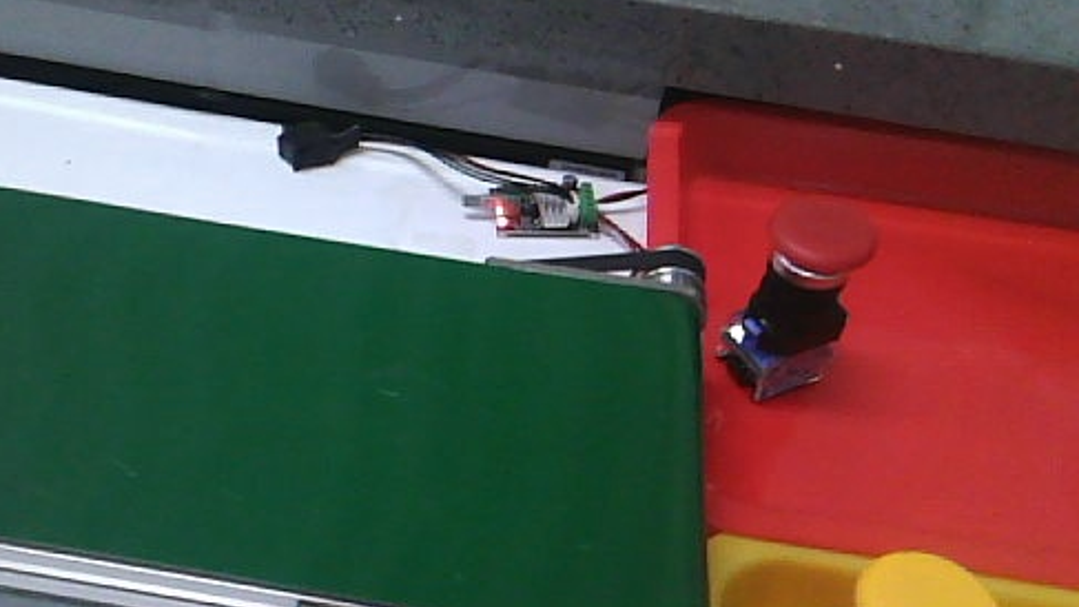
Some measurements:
Jaw opening for the red button near (823,235) in centimetres? A rough figure will do.
about 4 centimetres
How much distance separates the camera from the red button near (823,235) in centimetres? A rough figure will do.
about 39 centimetres
How far back from the lens is the red tray near (956,435) in centimetres? A rough figure will do.
about 43 centimetres
